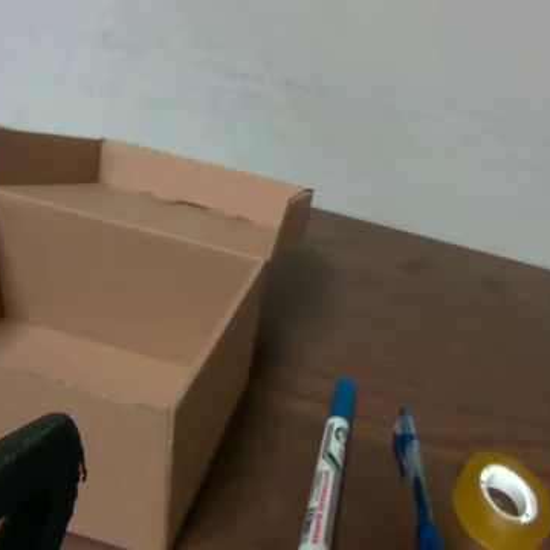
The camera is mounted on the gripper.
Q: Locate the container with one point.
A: 64,367
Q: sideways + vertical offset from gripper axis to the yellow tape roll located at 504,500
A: Right by 11.0 cm and down by 17.4 cm
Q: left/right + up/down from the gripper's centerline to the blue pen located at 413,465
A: Right by 5.8 cm and down by 16.5 cm
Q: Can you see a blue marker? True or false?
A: True
